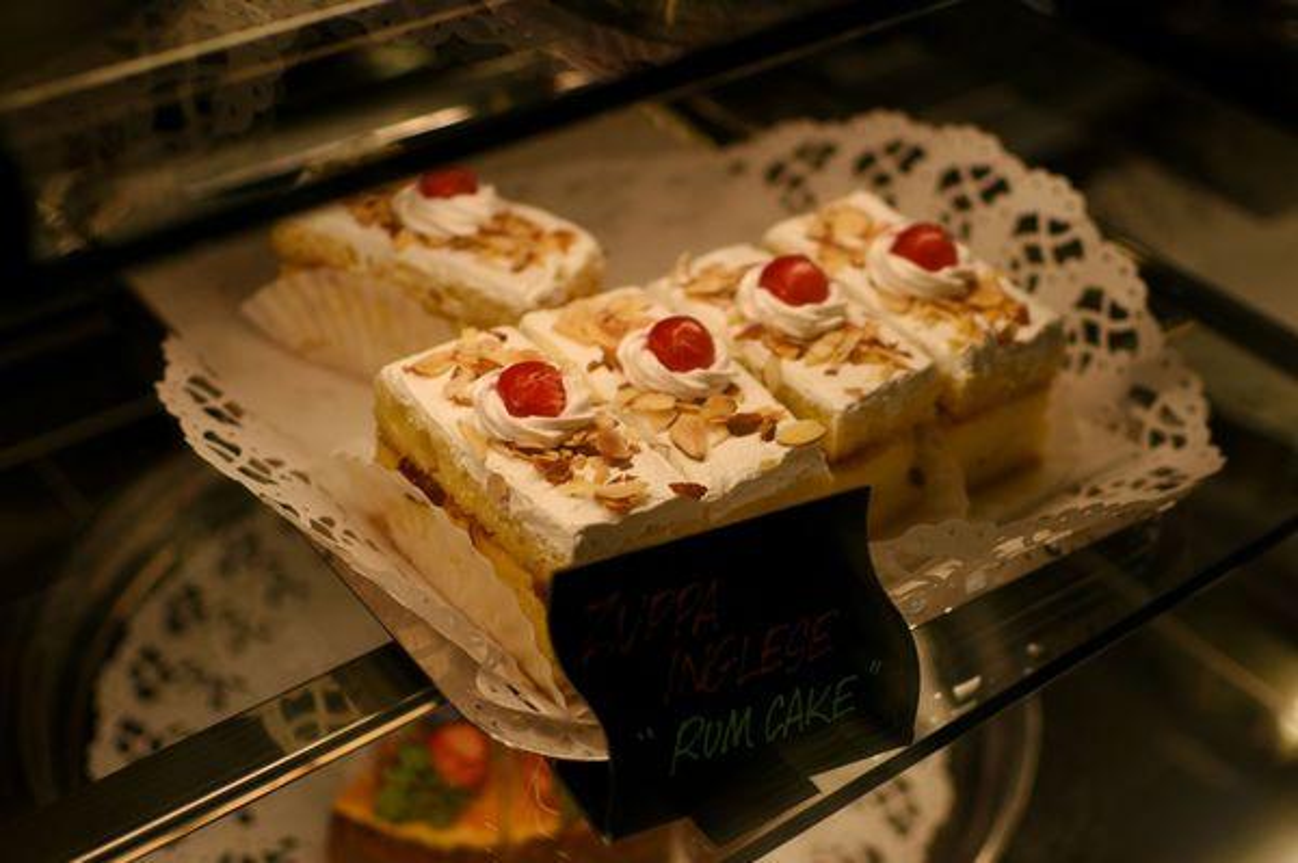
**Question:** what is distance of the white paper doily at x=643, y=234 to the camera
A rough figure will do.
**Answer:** about 786 millimeters

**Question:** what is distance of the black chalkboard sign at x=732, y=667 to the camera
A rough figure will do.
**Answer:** about 537 millimeters

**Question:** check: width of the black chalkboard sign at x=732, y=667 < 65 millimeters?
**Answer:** no

